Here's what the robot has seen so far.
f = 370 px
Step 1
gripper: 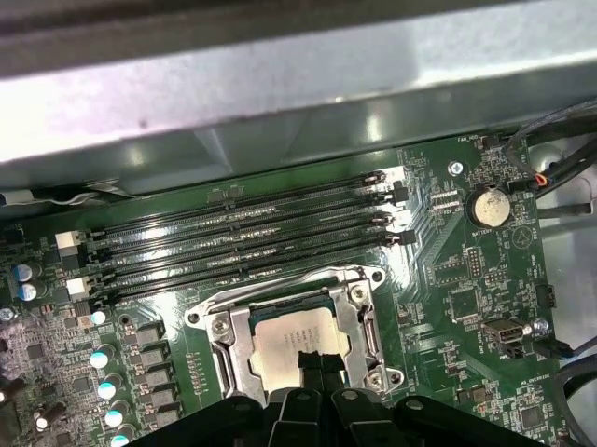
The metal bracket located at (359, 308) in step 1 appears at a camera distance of 18.9 centimeters.
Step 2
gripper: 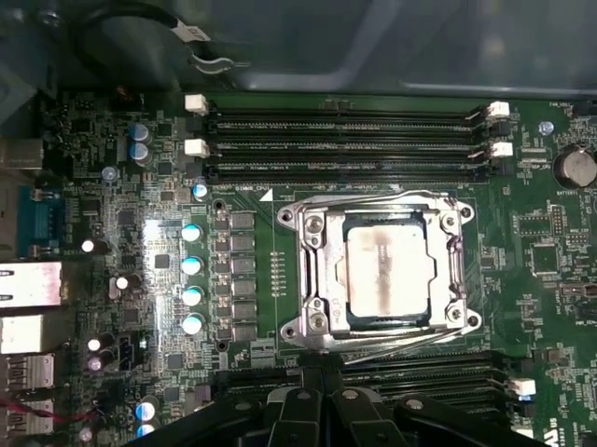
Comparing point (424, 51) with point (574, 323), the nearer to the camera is point (424, 51).
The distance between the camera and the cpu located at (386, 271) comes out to 17.9 centimeters.
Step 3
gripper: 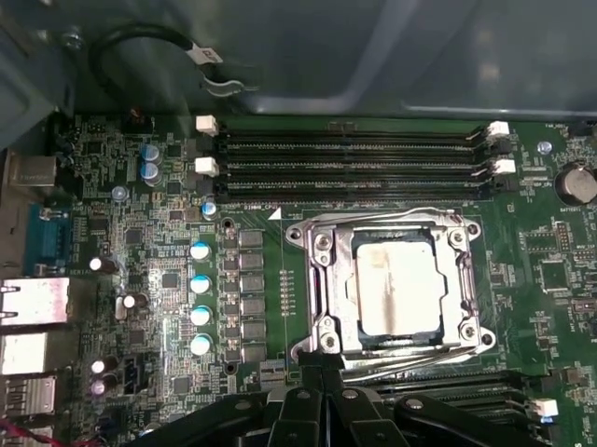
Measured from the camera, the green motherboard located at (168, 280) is 17.1 centimeters away.
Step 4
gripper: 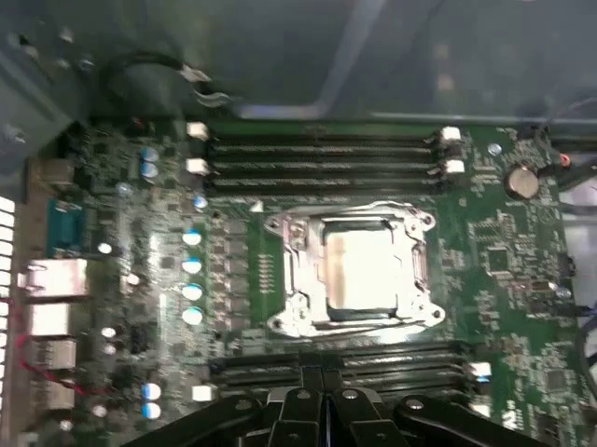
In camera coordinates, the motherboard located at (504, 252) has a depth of 23.3 centimeters.
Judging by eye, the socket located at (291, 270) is 20.8 centimeters from the camera.
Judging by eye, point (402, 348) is 21.2 centimeters from the camera.
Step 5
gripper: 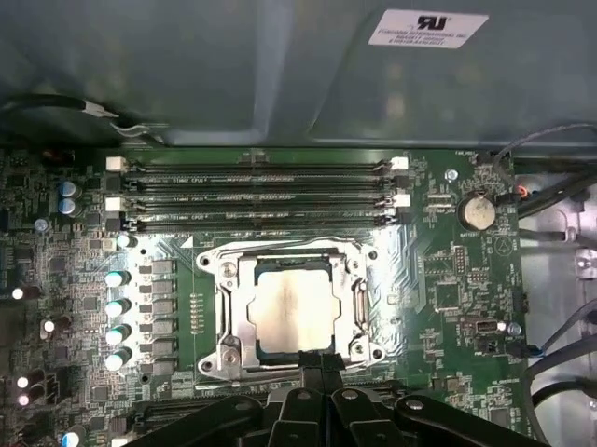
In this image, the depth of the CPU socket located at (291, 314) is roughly 19.9 centimeters.
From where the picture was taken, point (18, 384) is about 17.5 centimeters away.
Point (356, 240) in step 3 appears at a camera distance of 18.2 centimeters.
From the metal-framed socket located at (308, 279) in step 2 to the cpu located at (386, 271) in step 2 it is 3.8 centimeters.
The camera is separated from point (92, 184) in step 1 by 15.3 centimeters.
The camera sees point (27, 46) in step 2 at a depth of 12.0 centimeters.
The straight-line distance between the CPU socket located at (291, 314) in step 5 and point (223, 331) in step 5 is 3.7 centimeters.
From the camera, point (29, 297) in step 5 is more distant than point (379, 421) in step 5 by 8.7 centimeters.
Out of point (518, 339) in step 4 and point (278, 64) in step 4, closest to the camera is point (278, 64) in step 4.
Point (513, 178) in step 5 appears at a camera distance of 23.1 centimeters.
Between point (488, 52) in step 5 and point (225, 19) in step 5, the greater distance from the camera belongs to point (488, 52) in step 5.
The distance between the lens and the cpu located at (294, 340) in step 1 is 18.2 centimeters.
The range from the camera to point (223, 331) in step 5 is 19.7 centimeters.
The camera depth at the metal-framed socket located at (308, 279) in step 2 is 17.8 centimeters.
